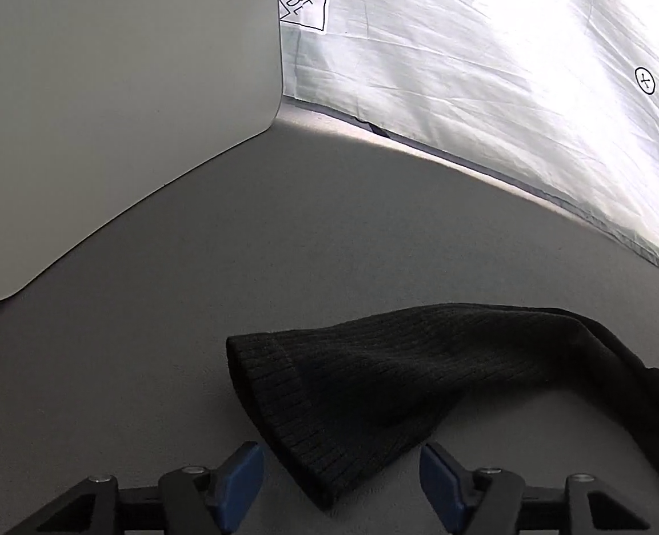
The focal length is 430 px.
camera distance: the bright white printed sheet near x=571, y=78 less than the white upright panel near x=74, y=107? No
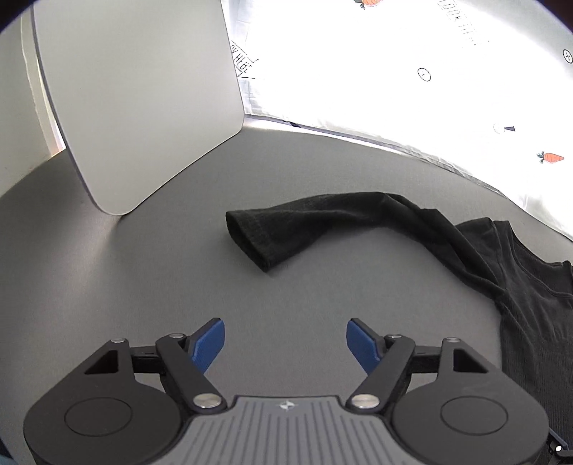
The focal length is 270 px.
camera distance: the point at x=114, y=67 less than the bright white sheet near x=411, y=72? Yes
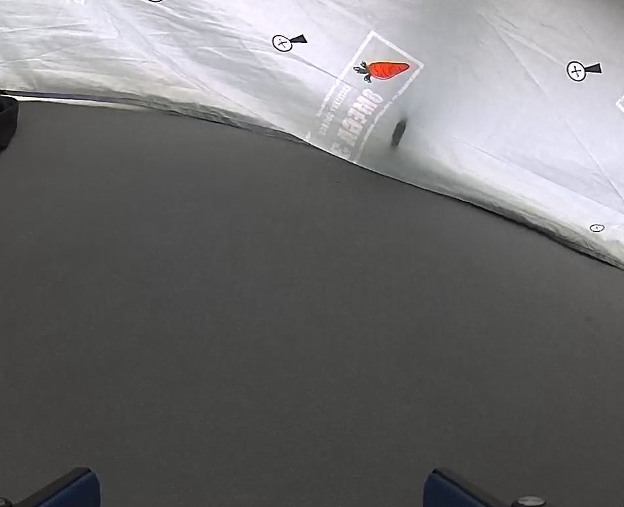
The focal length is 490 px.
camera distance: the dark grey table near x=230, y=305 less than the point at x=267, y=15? Yes
